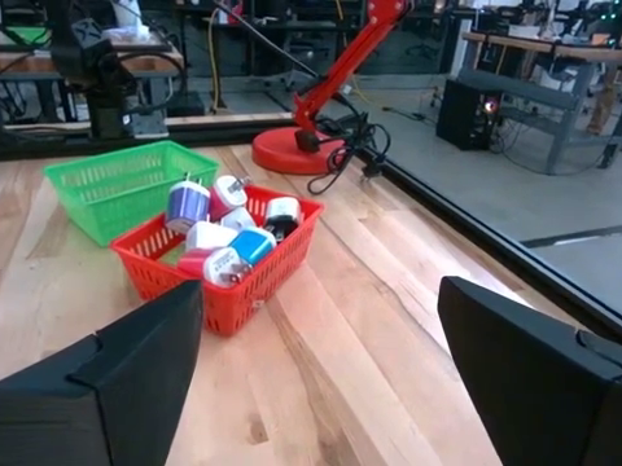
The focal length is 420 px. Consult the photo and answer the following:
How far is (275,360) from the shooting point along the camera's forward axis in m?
0.297

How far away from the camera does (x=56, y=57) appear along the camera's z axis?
0.546m

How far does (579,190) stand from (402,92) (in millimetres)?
2762

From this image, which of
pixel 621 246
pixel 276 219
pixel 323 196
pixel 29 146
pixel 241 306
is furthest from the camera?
pixel 621 246

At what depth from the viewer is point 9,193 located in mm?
493

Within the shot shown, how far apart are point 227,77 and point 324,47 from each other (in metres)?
1.123

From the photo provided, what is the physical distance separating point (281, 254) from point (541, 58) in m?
3.676

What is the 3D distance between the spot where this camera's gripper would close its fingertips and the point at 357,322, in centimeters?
23.6

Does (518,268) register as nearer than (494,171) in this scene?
Yes

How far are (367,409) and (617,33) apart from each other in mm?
3832

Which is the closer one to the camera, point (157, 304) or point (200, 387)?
point (157, 304)

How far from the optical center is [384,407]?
271mm

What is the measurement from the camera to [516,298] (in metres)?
0.380

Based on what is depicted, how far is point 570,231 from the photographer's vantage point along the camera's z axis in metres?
2.265

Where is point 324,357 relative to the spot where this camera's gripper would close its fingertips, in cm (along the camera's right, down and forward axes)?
(0.3, 7.1, 19.4)

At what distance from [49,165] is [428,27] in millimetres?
5195

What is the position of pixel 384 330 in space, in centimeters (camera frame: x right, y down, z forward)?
(5.7, 7.6, 33.2)

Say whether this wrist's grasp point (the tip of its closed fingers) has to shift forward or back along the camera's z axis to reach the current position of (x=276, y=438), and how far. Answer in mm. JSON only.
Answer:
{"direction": "forward", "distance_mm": 137}

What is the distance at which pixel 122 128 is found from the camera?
61.9 cm

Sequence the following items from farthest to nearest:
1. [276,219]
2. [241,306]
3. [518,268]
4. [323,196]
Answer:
[323,196], [518,268], [276,219], [241,306]

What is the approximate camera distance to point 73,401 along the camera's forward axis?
0.175ft

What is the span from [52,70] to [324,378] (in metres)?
1.619

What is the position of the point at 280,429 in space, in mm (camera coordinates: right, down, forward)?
(-18, 118, 252)

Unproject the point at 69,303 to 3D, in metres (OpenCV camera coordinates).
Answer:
(-0.195, 0.057, 0.332)

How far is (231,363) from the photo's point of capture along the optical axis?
29.2 cm

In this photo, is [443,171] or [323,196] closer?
[323,196]

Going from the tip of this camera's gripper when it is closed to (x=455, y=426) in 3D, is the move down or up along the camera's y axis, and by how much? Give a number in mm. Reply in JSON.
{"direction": "down", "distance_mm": 101}
